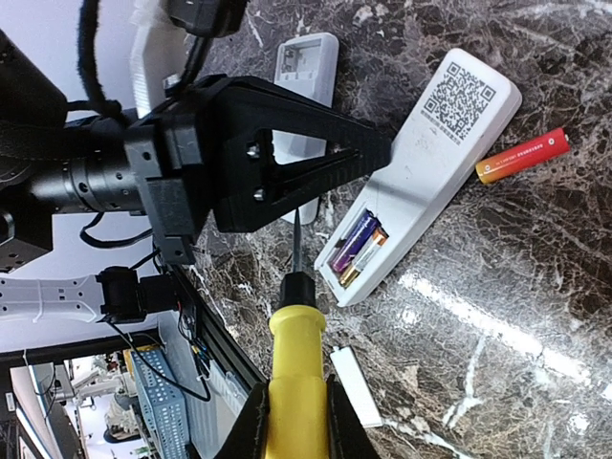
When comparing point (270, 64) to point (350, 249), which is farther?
point (270, 64)

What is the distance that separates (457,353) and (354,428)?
111mm

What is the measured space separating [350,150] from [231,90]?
63 millimetres

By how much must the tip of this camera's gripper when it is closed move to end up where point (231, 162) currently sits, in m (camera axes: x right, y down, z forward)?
(-0.028, -0.080, 0.040)

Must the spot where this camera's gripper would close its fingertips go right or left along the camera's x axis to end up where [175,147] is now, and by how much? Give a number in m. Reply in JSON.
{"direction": "left", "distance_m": 0.044}

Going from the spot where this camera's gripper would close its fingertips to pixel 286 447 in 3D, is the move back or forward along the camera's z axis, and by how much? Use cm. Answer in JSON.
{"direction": "back", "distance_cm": 3.2}

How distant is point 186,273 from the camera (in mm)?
498

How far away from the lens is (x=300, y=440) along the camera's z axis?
6.1cm

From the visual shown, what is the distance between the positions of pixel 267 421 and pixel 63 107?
15.6 centimetres

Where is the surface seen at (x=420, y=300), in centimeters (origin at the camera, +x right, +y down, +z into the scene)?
(6.7, 3.8, 16.7)

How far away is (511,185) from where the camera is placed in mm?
121

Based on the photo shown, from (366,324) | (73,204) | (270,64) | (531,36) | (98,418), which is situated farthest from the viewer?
(98,418)

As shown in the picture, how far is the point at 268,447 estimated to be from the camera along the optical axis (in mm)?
62

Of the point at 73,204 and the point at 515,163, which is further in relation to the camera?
the point at 73,204

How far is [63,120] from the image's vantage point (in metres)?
0.123

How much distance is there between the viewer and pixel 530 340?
0.382 feet

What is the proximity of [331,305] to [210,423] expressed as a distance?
43.6 cm

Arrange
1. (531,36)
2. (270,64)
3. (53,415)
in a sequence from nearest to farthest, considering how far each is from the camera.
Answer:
(531,36) < (270,64) < (53,415)

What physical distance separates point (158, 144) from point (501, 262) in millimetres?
150

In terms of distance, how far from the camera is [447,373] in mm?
153

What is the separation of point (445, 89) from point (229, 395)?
427 mm

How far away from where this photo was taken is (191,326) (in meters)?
0.475

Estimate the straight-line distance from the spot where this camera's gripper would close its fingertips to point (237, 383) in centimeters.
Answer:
32.6

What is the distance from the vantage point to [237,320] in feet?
1.174

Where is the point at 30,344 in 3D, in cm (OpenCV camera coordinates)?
(-62.4, 26.8, 55.7)

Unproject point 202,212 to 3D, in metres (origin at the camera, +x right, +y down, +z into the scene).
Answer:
(-0.038, -0.007, 0.129)

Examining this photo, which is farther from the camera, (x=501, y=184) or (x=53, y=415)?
(x=53, y=415)
